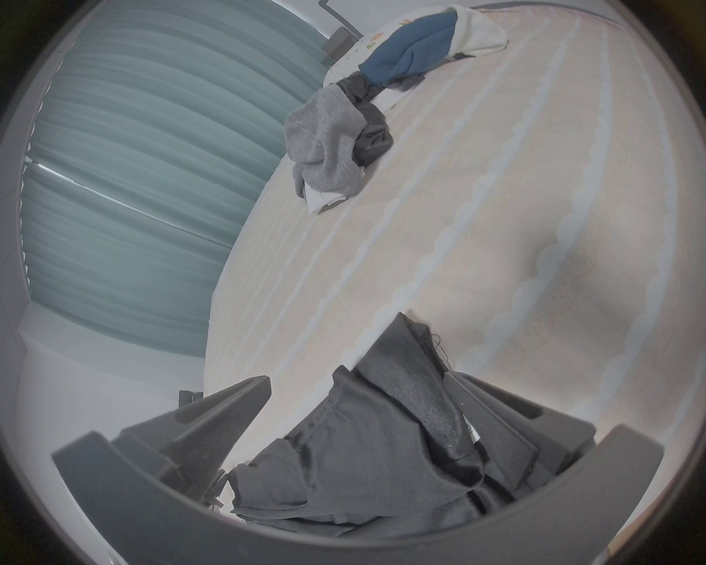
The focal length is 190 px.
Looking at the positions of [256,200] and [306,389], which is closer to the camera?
[306,389]

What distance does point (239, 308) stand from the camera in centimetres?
54.9

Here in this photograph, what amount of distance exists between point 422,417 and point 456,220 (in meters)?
0.161

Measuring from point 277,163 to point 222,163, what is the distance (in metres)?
0.386

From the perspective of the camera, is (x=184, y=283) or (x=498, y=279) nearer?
(x=498, y=279)

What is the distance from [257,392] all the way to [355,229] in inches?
8.13

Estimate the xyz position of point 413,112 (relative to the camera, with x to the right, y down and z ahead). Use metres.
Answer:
(0.098, -0.274, 0.233)

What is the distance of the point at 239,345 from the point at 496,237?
572mm

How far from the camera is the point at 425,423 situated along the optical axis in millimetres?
114

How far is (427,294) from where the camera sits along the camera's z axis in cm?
14.9

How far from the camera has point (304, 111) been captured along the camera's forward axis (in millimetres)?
239

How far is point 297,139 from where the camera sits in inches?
10.25

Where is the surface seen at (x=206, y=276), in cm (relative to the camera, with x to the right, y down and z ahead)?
(-128.3, -5.9, 142.3)

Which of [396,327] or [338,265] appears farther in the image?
[338,265]

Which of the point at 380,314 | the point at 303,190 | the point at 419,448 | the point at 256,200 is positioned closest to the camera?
the point at 419,448

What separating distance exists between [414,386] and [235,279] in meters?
0.799

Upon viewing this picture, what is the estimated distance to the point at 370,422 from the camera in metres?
0.142

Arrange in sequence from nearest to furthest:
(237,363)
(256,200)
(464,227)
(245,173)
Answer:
(464,227), (237,363), (245,173), (256,200)

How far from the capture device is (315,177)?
0.786 feet

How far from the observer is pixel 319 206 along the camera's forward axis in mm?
290

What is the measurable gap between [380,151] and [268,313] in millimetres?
344

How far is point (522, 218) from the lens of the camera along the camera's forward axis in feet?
0.353

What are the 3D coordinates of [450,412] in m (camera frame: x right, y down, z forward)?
(0.068, 0.090, 0.107)
